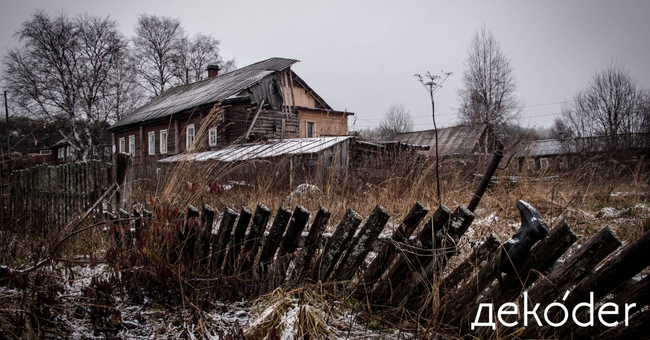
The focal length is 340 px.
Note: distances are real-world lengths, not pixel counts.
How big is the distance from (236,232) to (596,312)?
1.88 metres

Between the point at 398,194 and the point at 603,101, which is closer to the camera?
the point at 398,194

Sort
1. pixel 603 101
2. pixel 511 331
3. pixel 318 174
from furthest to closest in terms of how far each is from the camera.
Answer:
pixel 603 101, pixel 318 174, pixel 511 331

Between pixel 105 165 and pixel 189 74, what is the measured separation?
1085 inches

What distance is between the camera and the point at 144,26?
88.6 ft

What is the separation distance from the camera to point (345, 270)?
6.43 feet

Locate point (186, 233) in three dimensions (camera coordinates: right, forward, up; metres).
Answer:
(-0.94, 2.31, -0.43)

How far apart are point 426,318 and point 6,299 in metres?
2.32

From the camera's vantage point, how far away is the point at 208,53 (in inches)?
1134

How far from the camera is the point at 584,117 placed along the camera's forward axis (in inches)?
655

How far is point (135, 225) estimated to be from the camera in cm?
255

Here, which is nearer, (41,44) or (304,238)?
(304,238)

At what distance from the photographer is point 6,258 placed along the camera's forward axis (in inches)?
92.7

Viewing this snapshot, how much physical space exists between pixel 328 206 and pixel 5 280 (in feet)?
7.73

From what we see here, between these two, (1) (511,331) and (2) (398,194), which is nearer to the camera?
(1) (511,331)

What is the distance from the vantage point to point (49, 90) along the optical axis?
19469 millimetres

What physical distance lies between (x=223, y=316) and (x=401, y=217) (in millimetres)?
1921

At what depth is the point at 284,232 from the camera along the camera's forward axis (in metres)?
2.16

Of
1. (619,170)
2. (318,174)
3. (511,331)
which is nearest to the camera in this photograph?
(511,331)

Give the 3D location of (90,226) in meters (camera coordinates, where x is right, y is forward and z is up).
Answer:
(-1.24, 1.79, -0.30)

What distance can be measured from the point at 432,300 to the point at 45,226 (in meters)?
3.88

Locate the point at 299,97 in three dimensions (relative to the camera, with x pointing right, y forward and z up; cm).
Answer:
(-147, 1984, 425)

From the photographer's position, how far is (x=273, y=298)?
6.16ft
